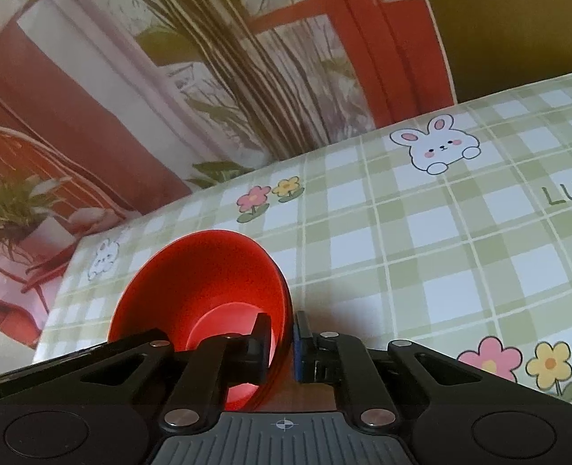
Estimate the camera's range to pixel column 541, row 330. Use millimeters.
154 millimeters
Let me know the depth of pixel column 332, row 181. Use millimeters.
331 millimeters
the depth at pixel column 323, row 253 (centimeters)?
27.6 centimeters
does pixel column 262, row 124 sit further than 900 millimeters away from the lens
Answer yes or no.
no
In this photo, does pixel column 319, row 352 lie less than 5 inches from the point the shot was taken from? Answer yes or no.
yes
